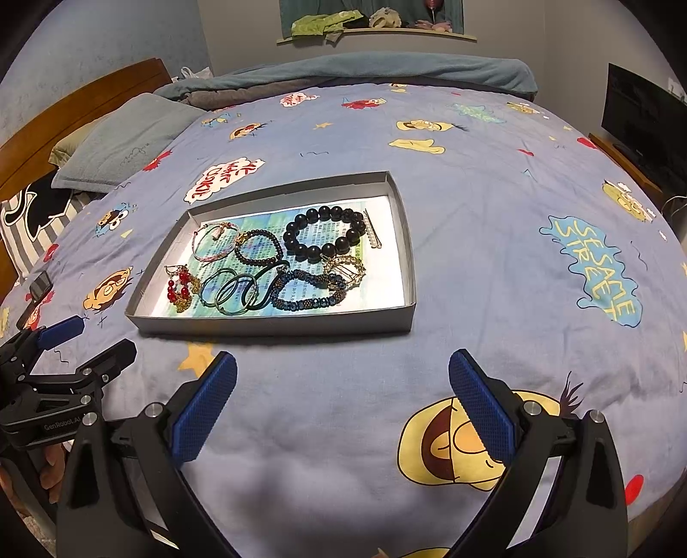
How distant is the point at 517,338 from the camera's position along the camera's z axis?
0.558 ft

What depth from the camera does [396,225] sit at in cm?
25.4

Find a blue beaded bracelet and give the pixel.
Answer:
(309, 292)

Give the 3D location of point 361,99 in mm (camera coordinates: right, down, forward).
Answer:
(68, -582, 696)

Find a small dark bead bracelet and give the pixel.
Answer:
(257, 251)

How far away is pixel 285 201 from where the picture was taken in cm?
32.3

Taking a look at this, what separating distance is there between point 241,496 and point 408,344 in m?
0.18

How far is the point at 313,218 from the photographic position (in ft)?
0.98

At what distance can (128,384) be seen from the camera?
7.93 inches

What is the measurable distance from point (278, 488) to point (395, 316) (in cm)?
16.1

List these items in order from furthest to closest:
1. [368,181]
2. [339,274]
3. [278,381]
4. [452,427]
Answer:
[368,181], [339,274], [278,381], [452,427]

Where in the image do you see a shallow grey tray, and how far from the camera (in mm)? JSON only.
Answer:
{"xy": [275, 327], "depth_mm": 194}

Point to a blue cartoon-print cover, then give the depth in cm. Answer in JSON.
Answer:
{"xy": [493, 214], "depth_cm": 26.8}

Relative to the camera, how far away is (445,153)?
0.38 metres

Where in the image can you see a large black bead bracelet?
[324, 234]

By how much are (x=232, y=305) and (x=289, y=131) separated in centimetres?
50.0

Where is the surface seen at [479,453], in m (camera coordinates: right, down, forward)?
(0.099, 0.121, 0.138)

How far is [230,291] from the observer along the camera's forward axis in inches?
10.07

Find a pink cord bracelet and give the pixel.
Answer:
[214, 242]

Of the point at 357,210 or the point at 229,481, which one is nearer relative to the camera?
the point at 229,481

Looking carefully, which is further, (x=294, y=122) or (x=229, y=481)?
(x=294, y=122)

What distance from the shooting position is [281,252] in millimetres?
272

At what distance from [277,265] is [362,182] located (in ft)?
0.46
